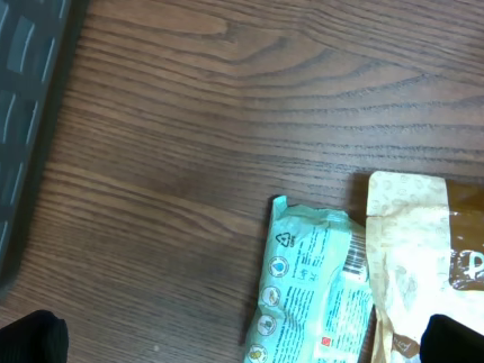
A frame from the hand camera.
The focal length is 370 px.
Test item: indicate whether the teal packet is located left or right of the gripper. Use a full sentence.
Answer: Relative to the gripper, the teal packet is on the right.
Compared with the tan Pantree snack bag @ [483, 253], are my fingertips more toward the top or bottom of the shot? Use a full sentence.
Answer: The fingertips are nearer the bottom of the shot than the tan Pantree snack bag @ [483, 253].
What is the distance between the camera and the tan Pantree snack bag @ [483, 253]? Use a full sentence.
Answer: The depth of the tan Pantree snack bag is 19.2 cm.
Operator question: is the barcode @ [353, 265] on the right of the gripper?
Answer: Yes
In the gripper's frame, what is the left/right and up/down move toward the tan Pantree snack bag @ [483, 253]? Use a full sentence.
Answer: Move the gripper 13.1 cm to the right and 3.7 cm down.
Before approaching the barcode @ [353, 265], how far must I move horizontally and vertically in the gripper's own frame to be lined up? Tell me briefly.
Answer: Move 7.2 cm to the right and 6.3 cm down.
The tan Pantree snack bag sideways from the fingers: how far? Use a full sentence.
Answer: Taken left-right from the claw, the tan Pantree snack bag is located 13.1 cm to the right.
